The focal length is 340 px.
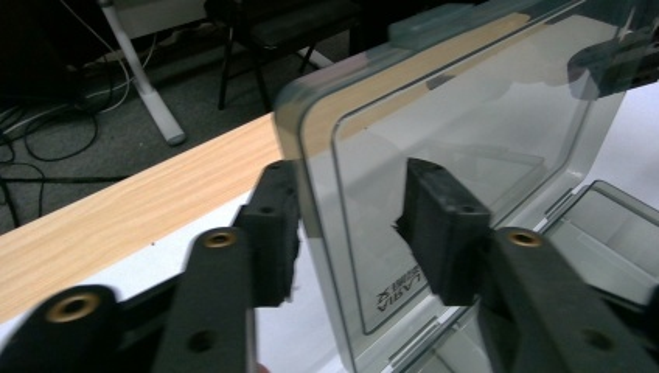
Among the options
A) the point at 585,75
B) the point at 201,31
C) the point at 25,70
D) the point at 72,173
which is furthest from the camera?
the point at 201,31

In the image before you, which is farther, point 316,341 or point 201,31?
point 201,31

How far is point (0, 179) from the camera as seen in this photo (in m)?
1.140

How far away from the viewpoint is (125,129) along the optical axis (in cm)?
132.5

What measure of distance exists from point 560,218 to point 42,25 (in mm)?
1806

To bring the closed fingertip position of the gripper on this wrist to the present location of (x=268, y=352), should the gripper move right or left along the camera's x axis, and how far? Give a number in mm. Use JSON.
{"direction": "left", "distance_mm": 44}

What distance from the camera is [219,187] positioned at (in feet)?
0.968

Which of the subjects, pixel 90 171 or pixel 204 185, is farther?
pixel 90 171

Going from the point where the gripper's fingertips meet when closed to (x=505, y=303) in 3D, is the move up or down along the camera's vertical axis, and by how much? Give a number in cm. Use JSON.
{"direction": "down", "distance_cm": 1.8}

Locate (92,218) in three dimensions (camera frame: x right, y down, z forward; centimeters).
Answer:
(-19.3, 2.6, 27.3)

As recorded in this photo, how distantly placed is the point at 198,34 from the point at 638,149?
199.5 centimetres

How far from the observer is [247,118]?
1.369 meters

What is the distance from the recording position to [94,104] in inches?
55.81

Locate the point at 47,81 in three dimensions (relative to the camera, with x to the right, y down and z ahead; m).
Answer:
(-1.099, -0.410, 1.304)

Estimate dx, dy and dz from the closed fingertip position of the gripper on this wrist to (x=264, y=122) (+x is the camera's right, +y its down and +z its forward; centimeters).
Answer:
(-7.7, -6.9, 24.1)

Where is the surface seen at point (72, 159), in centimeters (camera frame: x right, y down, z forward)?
(-93.7, -10.0, 122.0)

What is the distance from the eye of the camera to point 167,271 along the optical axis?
0.724ft

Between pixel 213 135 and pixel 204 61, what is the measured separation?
0.577m

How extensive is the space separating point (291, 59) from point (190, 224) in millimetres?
1561

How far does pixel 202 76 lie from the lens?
156.8 cm

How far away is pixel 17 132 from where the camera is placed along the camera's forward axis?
51.53 inches

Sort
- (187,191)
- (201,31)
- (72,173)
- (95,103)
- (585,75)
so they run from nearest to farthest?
(585,75) → (187,191) → (72,173) → (95,103) → (201,31)

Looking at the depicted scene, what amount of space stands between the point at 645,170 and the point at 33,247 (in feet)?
1.598

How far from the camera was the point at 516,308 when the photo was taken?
0.052 metres

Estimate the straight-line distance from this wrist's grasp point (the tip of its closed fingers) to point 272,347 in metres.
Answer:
0.125

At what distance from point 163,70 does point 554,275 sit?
184.1 centimetres

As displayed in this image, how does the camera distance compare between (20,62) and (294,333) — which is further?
(20,62)
